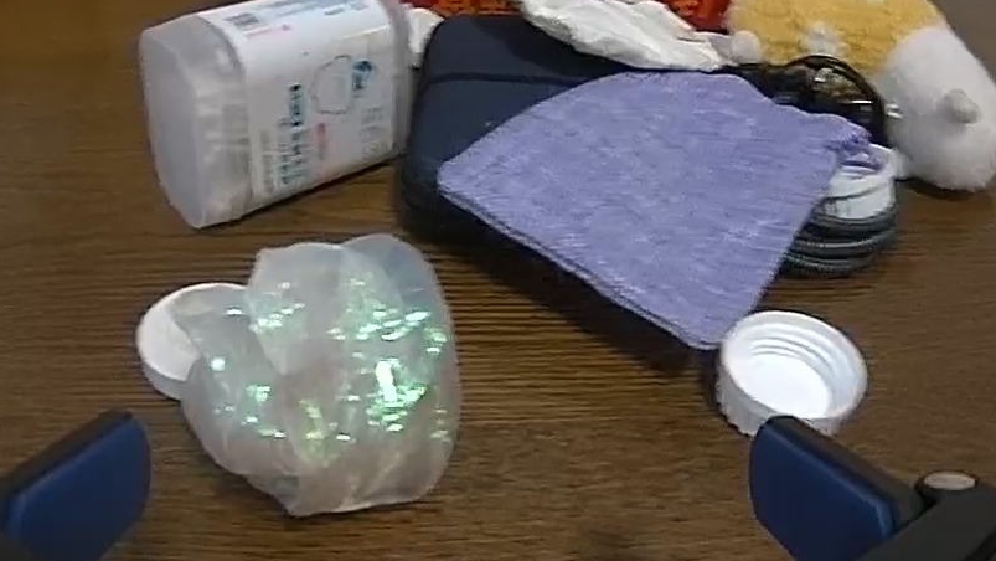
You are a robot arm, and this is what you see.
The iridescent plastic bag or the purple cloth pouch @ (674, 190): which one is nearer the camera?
The iridescent plastic bag
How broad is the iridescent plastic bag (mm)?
Roughly 59mm
